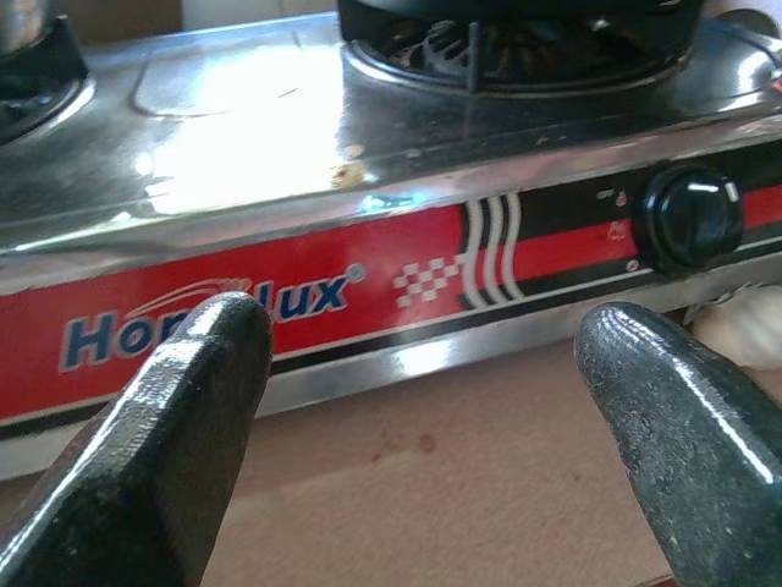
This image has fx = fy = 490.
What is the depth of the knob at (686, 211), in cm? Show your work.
Real size ≈ 4.7 cm
Edge pixels: (675, 166), (700, 266)
Size in pixels = sqrt((700 - 675)^2 + (266 - 166)^2) = 103 px
Distance = focal length * real size / size in pixels = 490 * 4.7 / 103 = 22.4 cm
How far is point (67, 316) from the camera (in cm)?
17.8
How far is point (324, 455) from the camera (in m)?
0.223
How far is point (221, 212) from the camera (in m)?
0.187
